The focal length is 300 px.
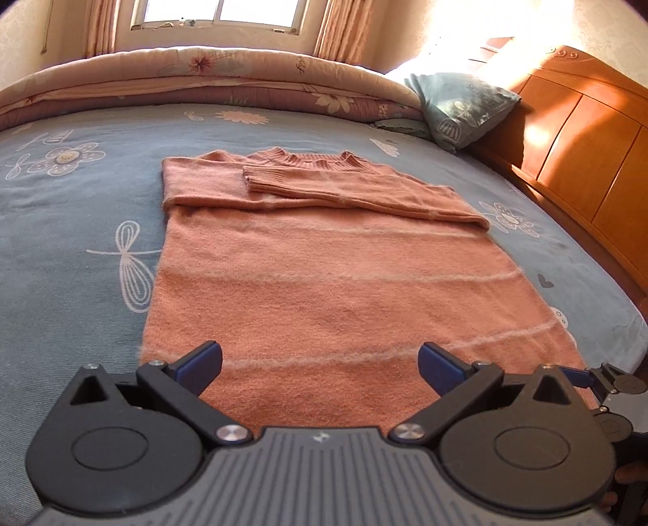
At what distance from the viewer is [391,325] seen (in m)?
0.249

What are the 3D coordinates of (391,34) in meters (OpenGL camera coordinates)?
(0.567, 1.933, -1.823)

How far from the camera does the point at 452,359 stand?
0.370ft

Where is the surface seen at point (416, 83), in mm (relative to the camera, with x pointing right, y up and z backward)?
(400, 801, -1047)

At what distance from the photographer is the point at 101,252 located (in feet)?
0.782

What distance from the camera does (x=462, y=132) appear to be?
922 mm

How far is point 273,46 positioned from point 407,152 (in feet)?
6.484

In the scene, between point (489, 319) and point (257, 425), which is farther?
point (489, 319)

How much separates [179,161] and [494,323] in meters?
0.466

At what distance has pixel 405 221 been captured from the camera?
406mm

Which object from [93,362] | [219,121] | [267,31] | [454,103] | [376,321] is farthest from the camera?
[267,31]

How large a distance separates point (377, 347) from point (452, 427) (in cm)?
17.3

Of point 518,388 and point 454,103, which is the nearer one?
point 518,388

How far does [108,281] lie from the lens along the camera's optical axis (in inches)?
8.53

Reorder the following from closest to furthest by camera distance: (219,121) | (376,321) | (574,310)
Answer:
(376,321) < (574,310) < (219,121)

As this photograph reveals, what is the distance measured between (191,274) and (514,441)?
0.817 feet

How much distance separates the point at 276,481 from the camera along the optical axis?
43 mm

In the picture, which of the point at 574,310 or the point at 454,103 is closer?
the point at 574,310

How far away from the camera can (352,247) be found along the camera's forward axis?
1.090ft

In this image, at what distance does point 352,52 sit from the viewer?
1.908 m

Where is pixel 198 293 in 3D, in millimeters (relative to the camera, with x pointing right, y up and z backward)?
(-99, -17, -229)

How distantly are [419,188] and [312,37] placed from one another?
89.90 inches
